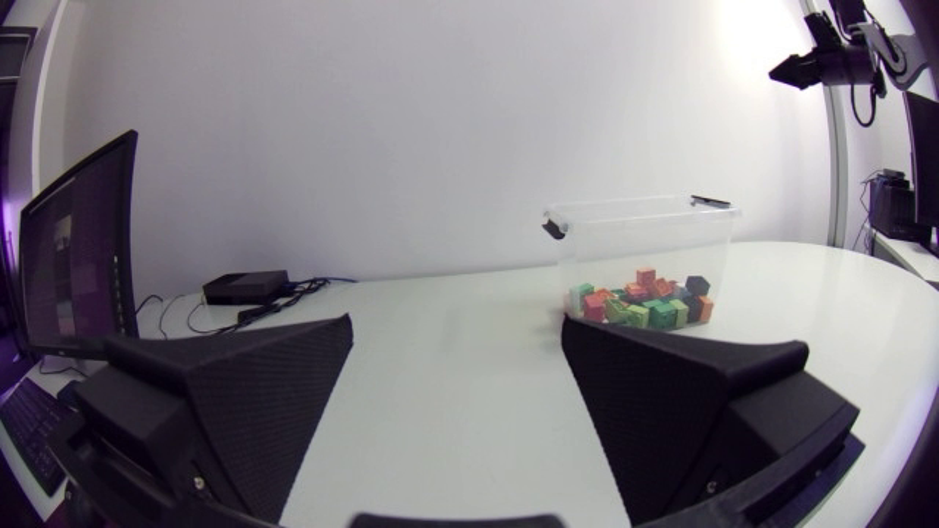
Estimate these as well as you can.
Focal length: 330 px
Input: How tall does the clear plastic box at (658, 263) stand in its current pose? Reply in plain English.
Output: In this pose, the height of the clear plastic box at (658, 263) is 7.0 inches.
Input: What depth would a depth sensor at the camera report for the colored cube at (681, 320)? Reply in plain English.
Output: The estimated depth of the colored cube at (681, 320) from the camera is 15.6 inches.
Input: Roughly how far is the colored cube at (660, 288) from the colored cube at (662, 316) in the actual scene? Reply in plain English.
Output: Taking depth into account, the colored cube at (660, 288) and the colored cube at (662, 316) are 1.8 inches apart.
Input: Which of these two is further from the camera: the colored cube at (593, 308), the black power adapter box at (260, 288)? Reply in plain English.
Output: In this photo, of the colored cube at (593, 308) and the black power adapter box at (260, 288), the more distant one is the black power adapter box.
